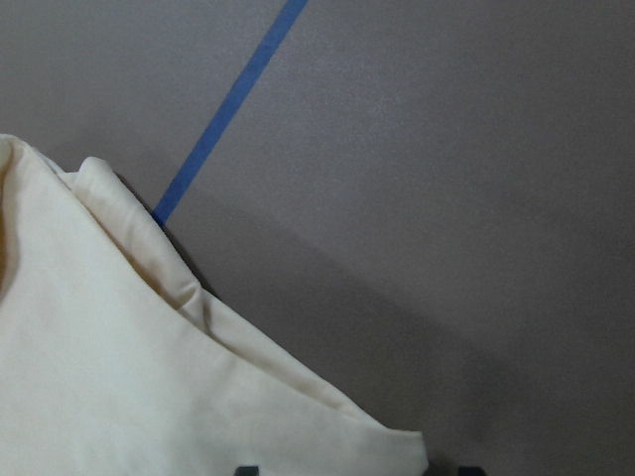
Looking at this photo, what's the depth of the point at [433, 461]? It's roughly 16.5 centimeters from the lens.
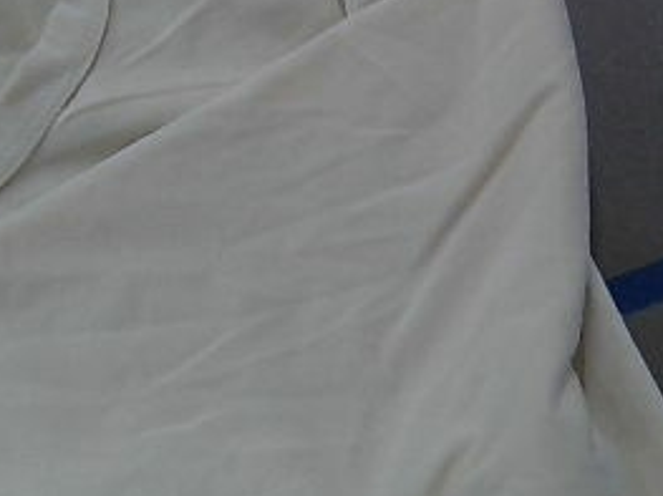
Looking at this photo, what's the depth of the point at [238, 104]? It's roughly 32.2 centimeters from the lens.
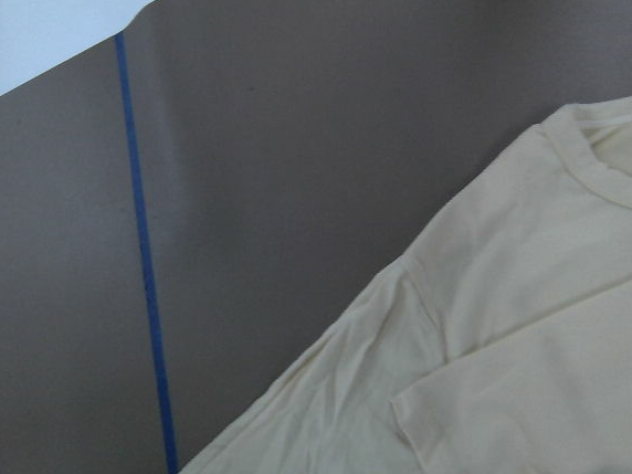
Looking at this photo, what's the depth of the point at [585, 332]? It's roughly 28.7 centimeters from the lens.
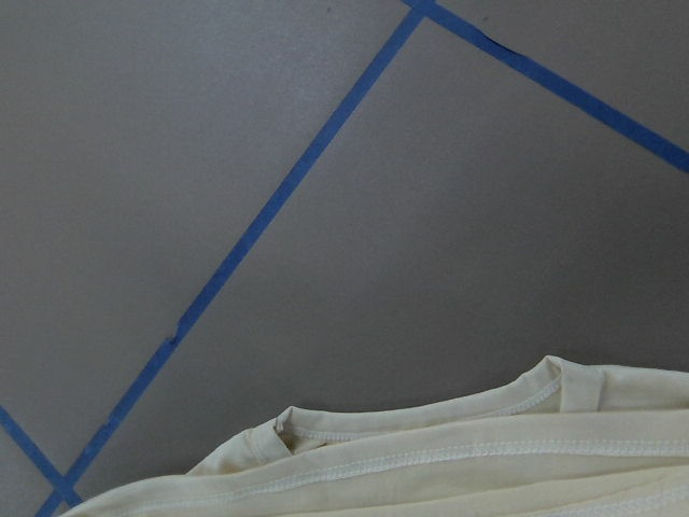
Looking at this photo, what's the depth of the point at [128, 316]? It's roughly 33.2 centimeters from the lens.
